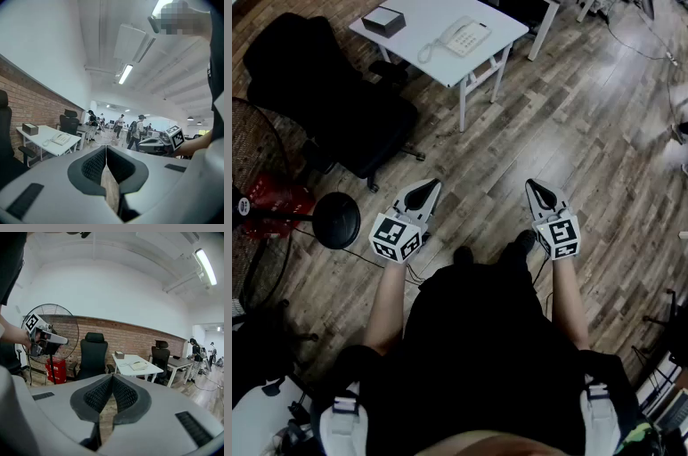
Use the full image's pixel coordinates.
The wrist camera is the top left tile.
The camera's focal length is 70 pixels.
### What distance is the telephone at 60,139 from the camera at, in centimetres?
59.3 cm

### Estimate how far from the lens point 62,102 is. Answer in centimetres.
148.9 cm

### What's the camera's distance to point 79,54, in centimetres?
137.2 cm

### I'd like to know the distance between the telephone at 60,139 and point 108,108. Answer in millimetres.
4911 mm

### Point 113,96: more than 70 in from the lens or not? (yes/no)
yes

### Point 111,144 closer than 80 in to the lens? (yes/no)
no

